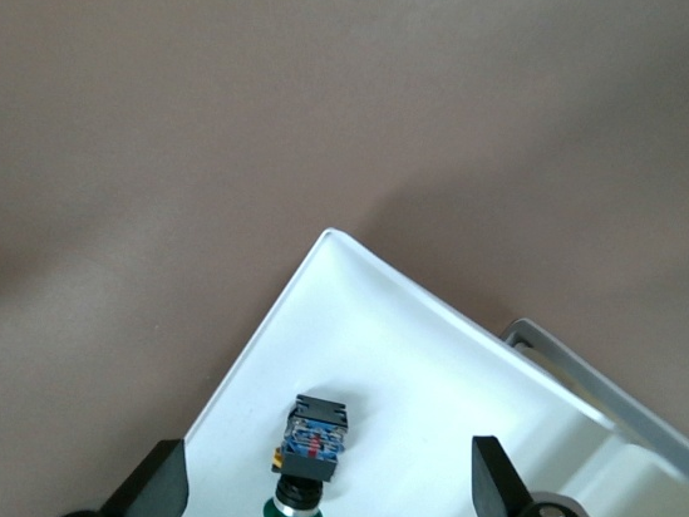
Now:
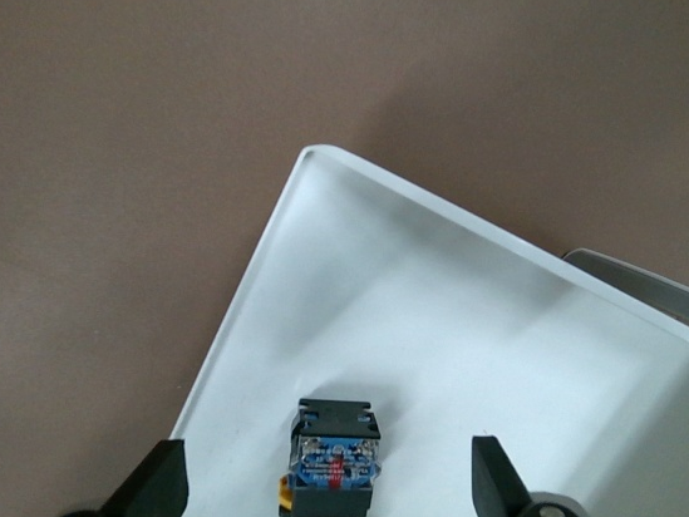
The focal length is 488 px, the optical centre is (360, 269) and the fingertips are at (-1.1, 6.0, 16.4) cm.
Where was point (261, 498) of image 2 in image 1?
[261, 457]
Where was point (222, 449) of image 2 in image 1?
[238, 421]
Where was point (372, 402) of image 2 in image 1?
[347, 405]
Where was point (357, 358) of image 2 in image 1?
[342, 373]
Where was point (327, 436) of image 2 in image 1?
[312, 419]
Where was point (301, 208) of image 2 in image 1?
[318, 269]
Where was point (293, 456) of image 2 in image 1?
[287, 430]
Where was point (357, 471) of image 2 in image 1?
[328, 447]
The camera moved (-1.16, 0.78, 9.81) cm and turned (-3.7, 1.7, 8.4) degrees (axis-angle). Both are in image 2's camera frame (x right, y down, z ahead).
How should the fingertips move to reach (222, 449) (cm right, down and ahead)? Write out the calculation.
In image 1: (238, 421)
Lens distortion: small
Corrected for the turn = (238, 421) rotated by (3.7, -1.7, -8.4) degrees = (246, 405)
Parallax in y = 405 - 449 = -44 px
Pixels from centre = 405 - 269 = 136 px
Depth = (focal length * move down - pixels from centre * move ahead) / parallax = (488 * 0.78 - 136 * 9.81) / (-44) = (380.64 - 1334.16) / (-44) = -953.52 / (-44) = 21.7 cm
Right of the camera: about -6.2 cm
Down from the camera: about 8.1 cm
From the fingertips = (right, down, depth) - fingertips = (-6.2, 8.1, 21.7) - (-1.1, 6.0, 16.4) = (-5.1, 2.1, 5.3) cm
If I closed now, would that point be between the fingertips? no
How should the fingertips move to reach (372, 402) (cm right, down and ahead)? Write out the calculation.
In image 1: (347, 405)
Lens distortion: small
Corrected for the turn = (347, 405) rotated by (3.7, -1.7, -8.4) degrees = (350, 373)
Parallax in y = 373 - 402 = -29 px
Pixels from centre = 373 - 269 = 104 px
Depth = (focal length * move down - pixels from centre * move ahead) / parallax = (488 * 0.78 - 104 * 9.81) / (-29) = (380.64 - 1020.24) / (-29) = -639.6 / (-29) = 22.1 cm
Right of the camera = (x - centre x) * depth / focal length = (372 - 360) * 22.1 / 488 = 0.5 cm
Down from the camera = (y - centre y) * depth / focal length = (402 - 269) * 22.1 / 488 = 6.0 cm
From the fingertips = (right, down, depth) - fingertips = (0.5, 6.0, 22.1) - (-1.1, 6.0, 16.4) = (1.6, 0.0, 5.7) cm
If I closed now, would that point be between the fingertips? no
